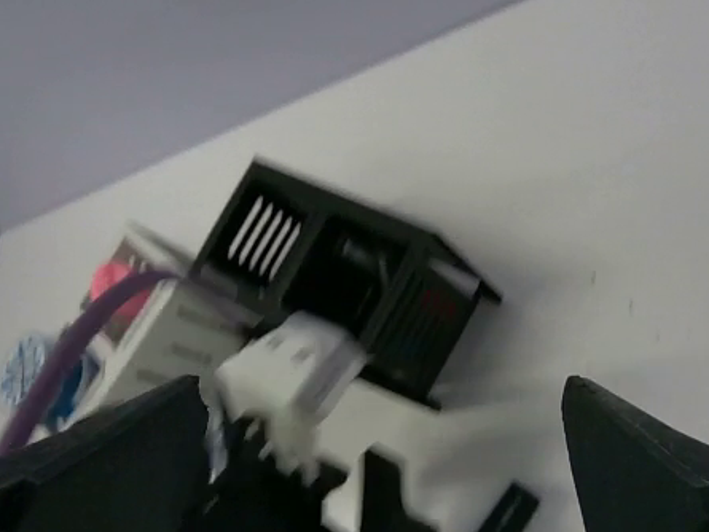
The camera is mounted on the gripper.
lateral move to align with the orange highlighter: Right by 7.2 cm.
